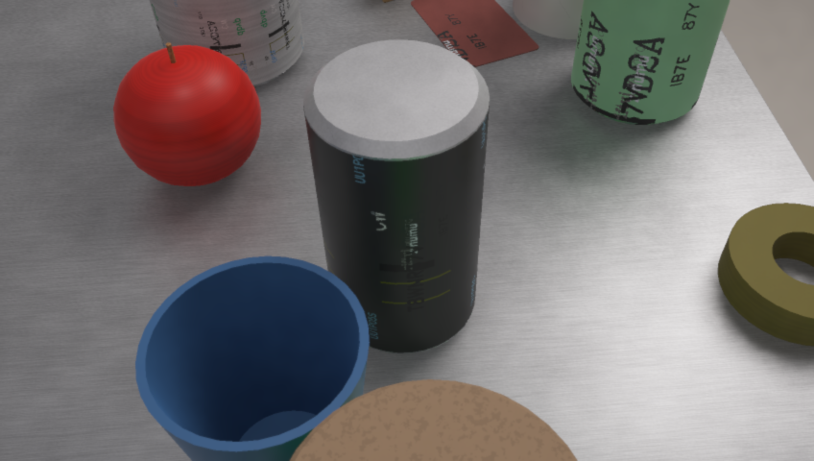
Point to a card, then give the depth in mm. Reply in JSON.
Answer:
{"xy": [475, 29], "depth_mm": 512}

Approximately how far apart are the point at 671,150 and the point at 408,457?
29.0cm

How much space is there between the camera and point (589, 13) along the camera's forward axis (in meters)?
0.416

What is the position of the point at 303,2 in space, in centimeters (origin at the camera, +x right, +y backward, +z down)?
(-7.1, -54.0, -15.8)

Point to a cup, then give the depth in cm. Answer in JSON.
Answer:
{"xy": [252, 358], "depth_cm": 29.6}

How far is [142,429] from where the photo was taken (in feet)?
1.053

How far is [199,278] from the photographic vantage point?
10.40 inches

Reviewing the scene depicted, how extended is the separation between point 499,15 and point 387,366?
282mm

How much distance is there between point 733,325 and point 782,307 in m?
0.024

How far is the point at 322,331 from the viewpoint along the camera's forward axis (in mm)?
283

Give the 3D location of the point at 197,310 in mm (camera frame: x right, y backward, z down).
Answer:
(-72, -268, 28)

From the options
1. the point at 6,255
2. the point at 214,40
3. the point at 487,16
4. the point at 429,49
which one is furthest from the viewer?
the point at 487,16

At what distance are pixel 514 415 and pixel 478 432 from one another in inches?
0.43

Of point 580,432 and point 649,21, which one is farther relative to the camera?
point 649,21

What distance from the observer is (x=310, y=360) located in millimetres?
298

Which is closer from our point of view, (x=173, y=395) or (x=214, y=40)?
(x=173, y=395)

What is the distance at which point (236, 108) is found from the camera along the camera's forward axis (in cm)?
38.3

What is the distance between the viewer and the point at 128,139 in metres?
0.380

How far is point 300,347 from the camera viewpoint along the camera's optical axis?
0.965 ft
